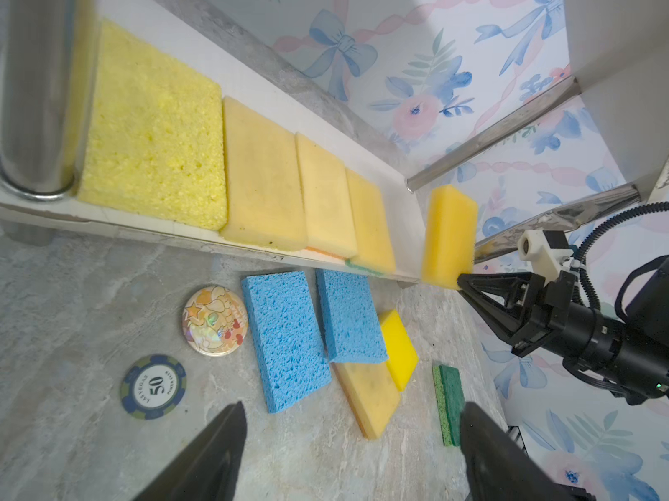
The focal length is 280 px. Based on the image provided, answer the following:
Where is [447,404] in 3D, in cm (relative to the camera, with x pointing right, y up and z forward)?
(18.9, -24.0, 45.0)

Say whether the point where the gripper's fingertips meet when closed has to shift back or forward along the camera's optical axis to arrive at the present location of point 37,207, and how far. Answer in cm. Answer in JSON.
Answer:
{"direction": "forward", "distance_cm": 5.8}

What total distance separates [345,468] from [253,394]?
134mm

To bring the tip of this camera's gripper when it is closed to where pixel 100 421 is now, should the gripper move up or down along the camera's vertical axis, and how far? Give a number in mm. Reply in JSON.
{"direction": "down", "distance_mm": 47}

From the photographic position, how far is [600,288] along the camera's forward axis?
1.990 feet

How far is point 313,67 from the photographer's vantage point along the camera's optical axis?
1.796 feet

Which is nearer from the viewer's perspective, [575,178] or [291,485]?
[291,485]

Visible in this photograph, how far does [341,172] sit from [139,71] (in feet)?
0.63

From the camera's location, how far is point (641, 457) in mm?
532

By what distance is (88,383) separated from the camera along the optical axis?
18.7 cm

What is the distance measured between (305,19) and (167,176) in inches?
16.90

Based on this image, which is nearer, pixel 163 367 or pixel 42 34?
pixel 42 34

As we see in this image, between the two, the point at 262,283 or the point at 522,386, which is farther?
the point at 522,386

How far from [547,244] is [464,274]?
0.10 m

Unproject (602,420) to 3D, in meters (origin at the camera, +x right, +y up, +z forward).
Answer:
(0.600, -0.355, 0.580)

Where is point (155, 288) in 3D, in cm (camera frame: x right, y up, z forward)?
(-14.1, -2.9, 23.3)

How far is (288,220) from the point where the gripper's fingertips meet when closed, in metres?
0.17

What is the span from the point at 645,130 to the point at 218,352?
0.40m

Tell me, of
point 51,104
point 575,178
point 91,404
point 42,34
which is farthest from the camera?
point 575,178

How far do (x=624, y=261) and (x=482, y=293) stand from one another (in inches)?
21.45

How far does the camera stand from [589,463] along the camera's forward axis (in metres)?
0.59

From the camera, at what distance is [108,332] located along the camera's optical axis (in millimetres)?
203

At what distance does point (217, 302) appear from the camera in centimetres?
25.6

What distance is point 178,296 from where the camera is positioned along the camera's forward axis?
0.24 metres

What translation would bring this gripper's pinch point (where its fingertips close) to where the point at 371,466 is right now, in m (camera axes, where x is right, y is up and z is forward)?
(0.038, -0.182, 0.226)

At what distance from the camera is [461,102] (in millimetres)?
701

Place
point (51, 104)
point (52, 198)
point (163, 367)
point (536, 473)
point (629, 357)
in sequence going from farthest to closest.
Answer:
point (629, 357) → point (163, 367) → point (52, 198) → point (51, 104) → point (536, 473)
